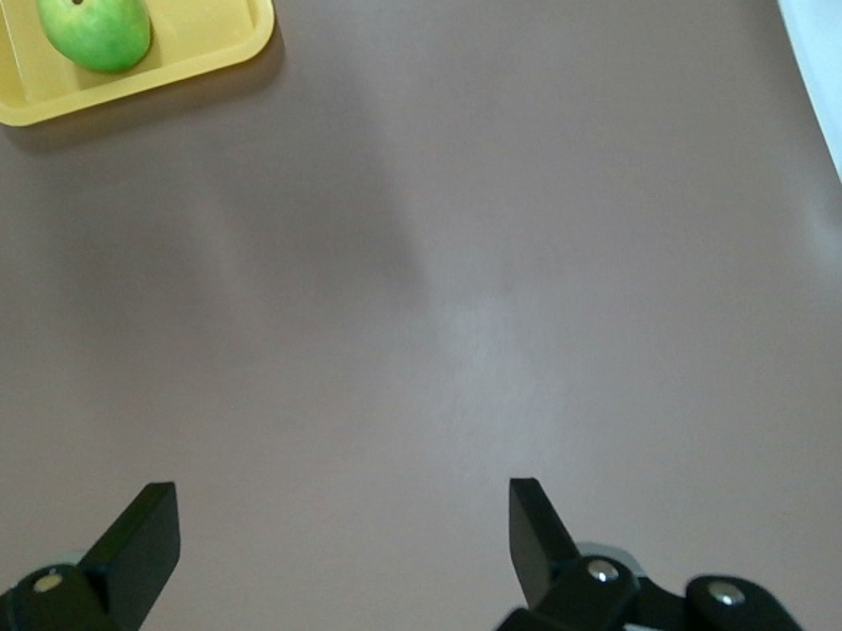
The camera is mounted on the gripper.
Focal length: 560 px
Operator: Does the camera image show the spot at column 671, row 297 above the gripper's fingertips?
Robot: yes
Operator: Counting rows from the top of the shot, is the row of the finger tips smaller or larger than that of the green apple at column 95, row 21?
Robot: larger
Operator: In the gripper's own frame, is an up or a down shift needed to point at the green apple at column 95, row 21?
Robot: up
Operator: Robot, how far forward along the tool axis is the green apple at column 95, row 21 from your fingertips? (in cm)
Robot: 29.3 cm
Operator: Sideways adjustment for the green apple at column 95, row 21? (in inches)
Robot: 8.1 in left
